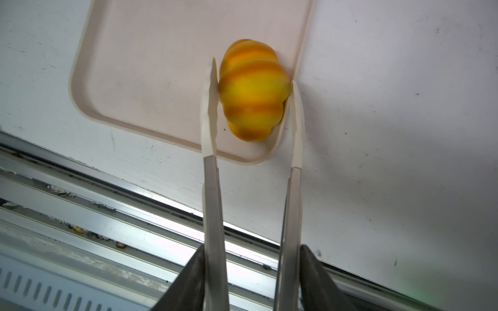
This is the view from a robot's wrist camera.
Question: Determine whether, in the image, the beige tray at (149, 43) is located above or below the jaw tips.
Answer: In the image, the beige tray at (149, 43) is above the jaw tips.

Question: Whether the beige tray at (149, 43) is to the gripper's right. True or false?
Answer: False.

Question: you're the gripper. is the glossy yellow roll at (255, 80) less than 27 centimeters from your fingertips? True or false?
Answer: True.

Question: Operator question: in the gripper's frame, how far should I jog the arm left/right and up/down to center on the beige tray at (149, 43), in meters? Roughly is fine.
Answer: Go 0.11 meters left and 0.10 meters up.

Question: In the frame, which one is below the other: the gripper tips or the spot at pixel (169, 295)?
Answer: The spot at pixel (169, 295) appears below the gripper tips in the frame.

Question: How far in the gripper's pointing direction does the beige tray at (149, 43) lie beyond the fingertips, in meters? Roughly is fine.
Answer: 0.16 meters or so.

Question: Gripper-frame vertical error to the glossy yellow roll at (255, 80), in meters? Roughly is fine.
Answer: It's 0.08 meters up in the gripper's frame.

